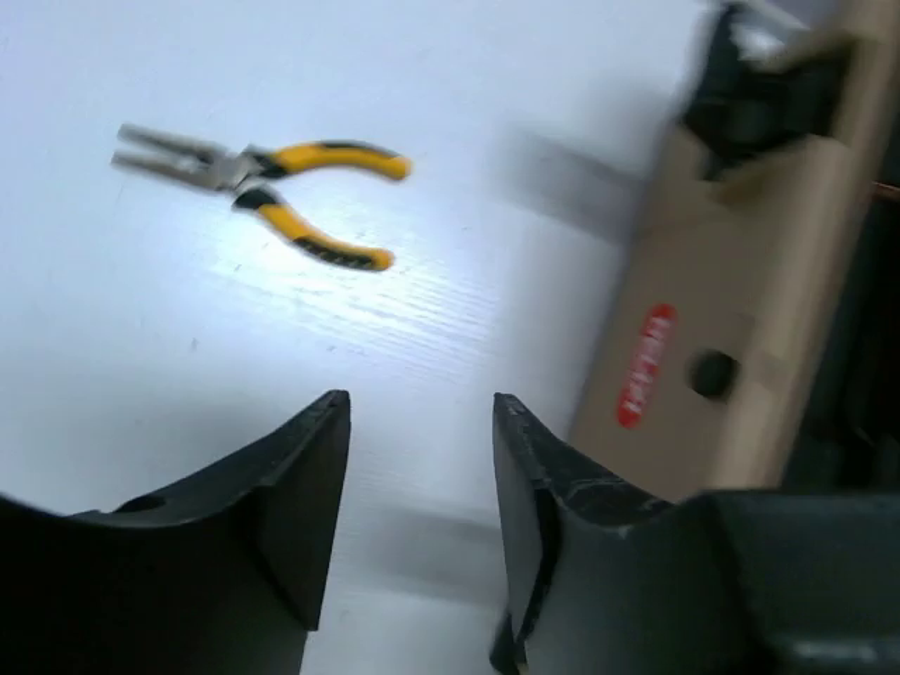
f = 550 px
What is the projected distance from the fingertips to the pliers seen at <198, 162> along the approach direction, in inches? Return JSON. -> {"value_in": 7.9}
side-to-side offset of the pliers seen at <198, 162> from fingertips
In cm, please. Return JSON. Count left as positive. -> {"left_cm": 13.6}
